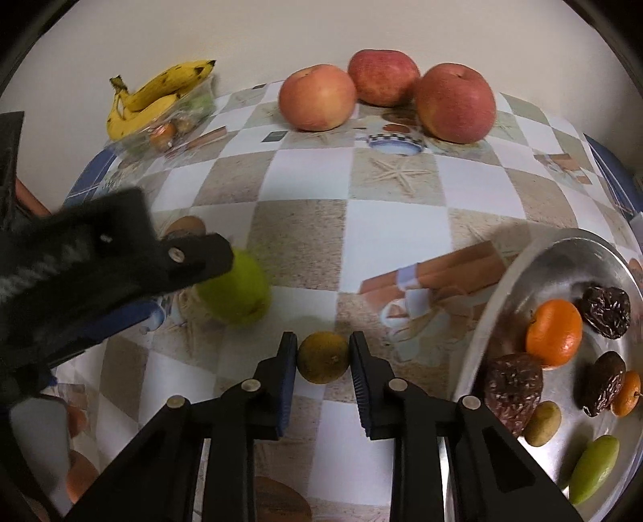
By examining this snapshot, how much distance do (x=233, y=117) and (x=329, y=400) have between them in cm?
32.3

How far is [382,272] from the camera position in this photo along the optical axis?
13.7 centimetres

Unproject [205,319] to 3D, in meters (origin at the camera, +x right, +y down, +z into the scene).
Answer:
(-0.075, 0.028, 0.147)

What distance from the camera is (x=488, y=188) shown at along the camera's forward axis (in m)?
0.143

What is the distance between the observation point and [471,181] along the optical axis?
148mm

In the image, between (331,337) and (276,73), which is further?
(276,73)

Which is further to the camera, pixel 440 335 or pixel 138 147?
pixel 138 147

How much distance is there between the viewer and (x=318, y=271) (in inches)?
5.70

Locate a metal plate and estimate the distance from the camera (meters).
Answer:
(505, 282), 0.090 meters

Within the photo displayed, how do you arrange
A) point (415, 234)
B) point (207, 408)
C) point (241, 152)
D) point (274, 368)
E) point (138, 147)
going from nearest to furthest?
point (207, 408) → point (274, 368) → point (415, 234) → point (241, 152) → point (138, 147)

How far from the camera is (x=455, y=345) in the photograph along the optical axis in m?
0.115

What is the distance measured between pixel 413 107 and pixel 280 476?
0.335 m

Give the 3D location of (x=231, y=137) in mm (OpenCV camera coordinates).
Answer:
(-97, -152, 226)

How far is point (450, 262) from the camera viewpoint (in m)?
0.129

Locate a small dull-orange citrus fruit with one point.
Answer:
[322,357]

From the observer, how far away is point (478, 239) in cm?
12.9

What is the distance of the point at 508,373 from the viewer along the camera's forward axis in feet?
0.272

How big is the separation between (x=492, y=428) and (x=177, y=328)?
0.592 feet
